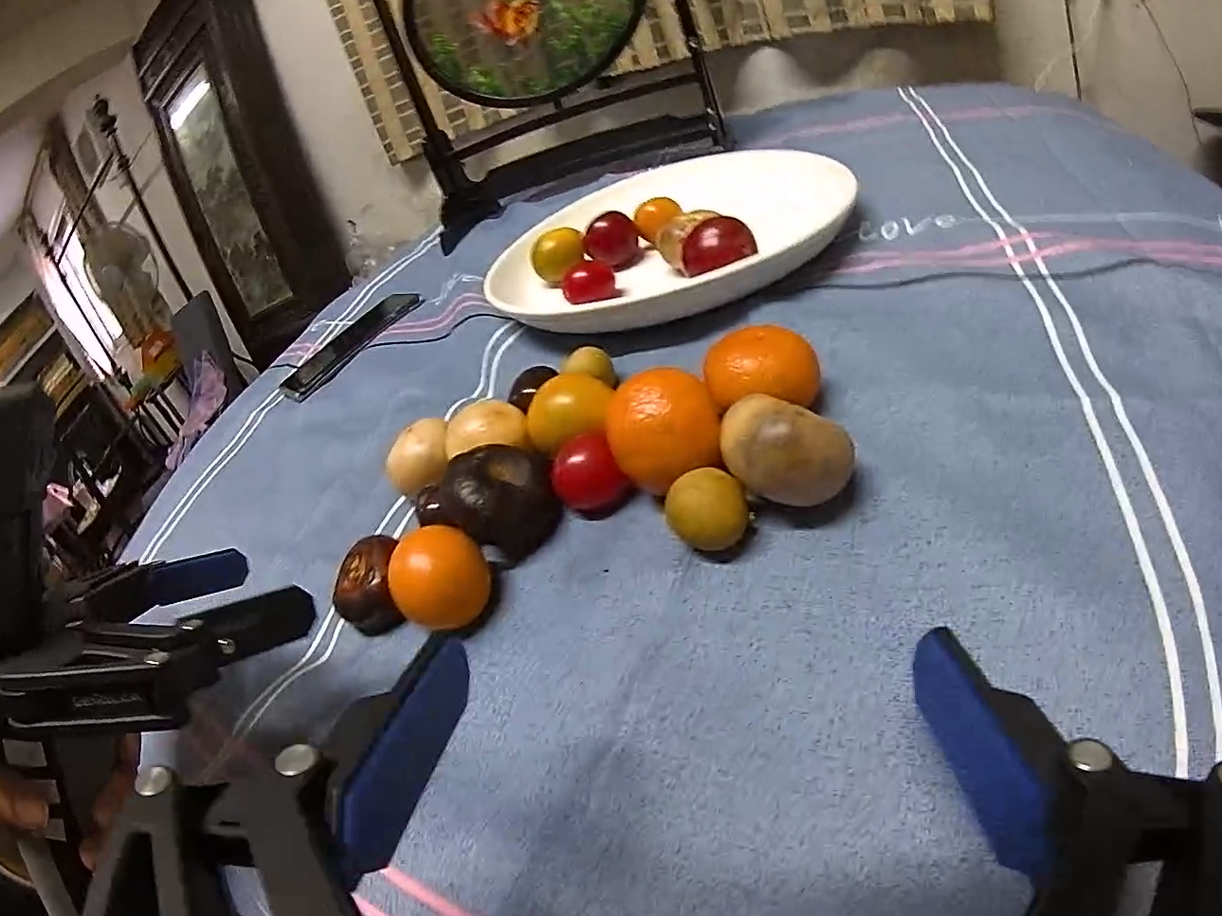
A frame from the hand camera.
Can you tell whether the small yellow fruit at 704,501 is broader than 0.6 inches? yes
Estimate the distance that separates the small yellow fruit at 704,501 and the white oval plate at 794,201. (Unit: inches) Reply in plain English. Straight-line distance, the small yellow fruit at 704,501 to the white oval plate at 794,201: 11 inches.
Which object has the greater depth, the small orange at 663,419 or the phone at 331,359? Answer in a sentence. Comparing the phone at 331,359 and the small orange at 663,419, the more distant object is the phone.
